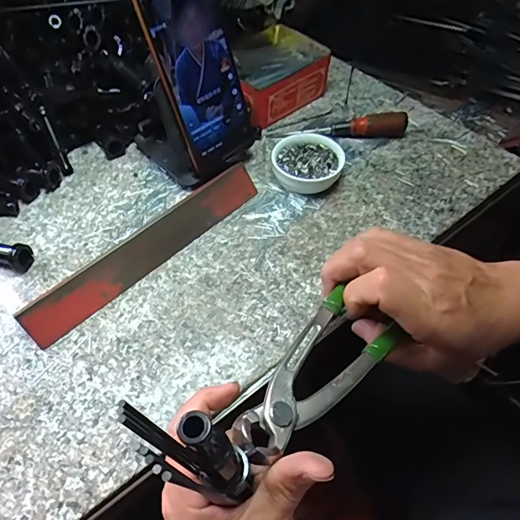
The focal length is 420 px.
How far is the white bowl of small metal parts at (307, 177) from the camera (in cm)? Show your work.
Edge pixels: (271, 164), (345, 164)
Actual span ≈ 7.6 cm
Span in pixels = 345 − 271 = 74 px
Distance from the camera = focal length × actual span / span in pixels = 420 × 7.6 / 74 = 43.1 cm
